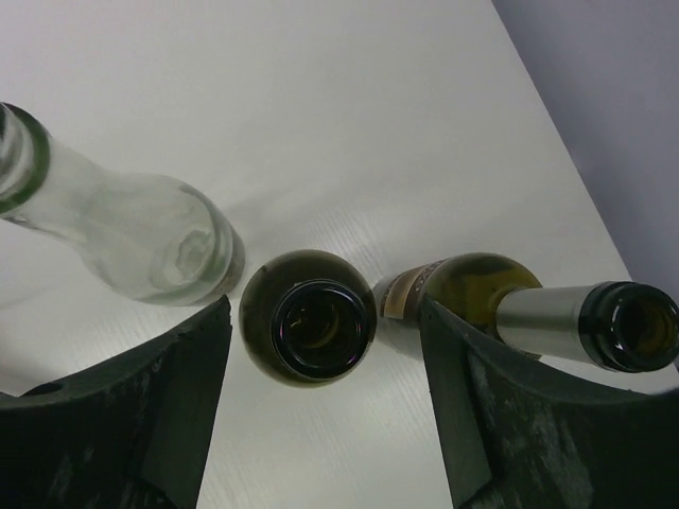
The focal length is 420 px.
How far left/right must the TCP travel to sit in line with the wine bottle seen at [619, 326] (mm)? right 90 millimeters
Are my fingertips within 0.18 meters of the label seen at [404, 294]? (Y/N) Y
